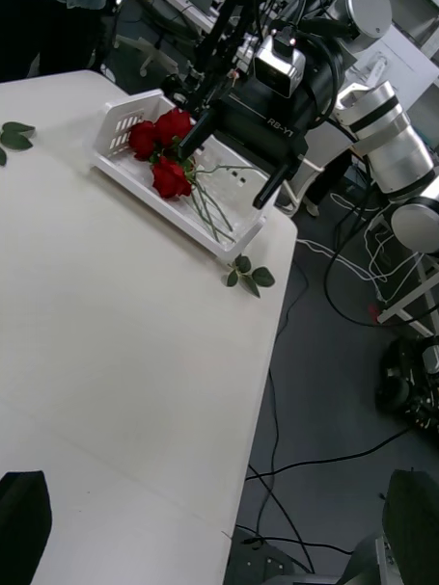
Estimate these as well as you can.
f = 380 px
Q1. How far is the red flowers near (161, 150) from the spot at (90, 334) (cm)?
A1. About 49.1 cm.

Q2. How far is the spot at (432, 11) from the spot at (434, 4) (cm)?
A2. About 7.1 cm.

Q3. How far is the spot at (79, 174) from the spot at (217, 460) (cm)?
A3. About 55.7 cm.

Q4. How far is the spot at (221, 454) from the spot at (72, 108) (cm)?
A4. About 79.6 cm.

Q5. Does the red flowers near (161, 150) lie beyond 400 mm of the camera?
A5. Yes.

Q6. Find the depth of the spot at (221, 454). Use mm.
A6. About 501 mm.

